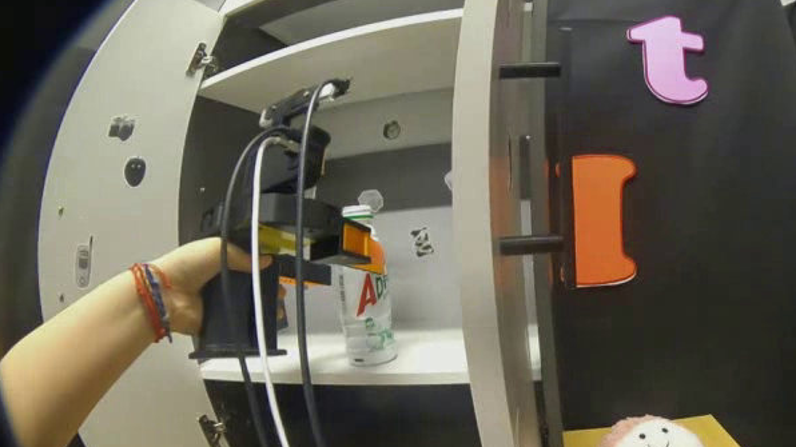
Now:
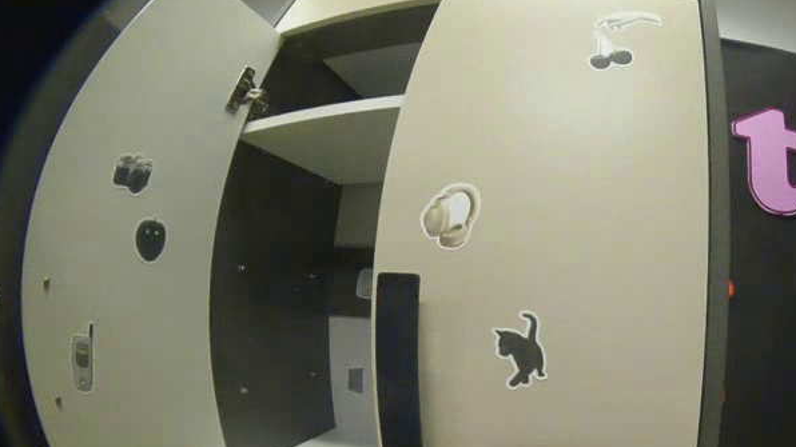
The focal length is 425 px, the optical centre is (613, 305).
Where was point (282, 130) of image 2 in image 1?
[229, 82]
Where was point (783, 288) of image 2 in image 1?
[683, 172]
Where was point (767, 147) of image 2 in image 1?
[663, 48]
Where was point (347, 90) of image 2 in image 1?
[280, 43]
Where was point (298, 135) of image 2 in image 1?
[242, 85]
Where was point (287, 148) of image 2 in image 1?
[234, 96]
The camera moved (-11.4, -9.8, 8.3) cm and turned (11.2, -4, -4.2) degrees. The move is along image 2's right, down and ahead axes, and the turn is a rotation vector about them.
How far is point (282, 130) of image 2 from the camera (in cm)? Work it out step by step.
Match in image 1: (229, 82)
Lens distortion: too large to triangulate
Depth: about 30.5 cm
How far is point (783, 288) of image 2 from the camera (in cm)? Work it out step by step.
Match in image 1: (683, 172)
Lens distortion: too large to triangulate
Depth: about 79.9 cm
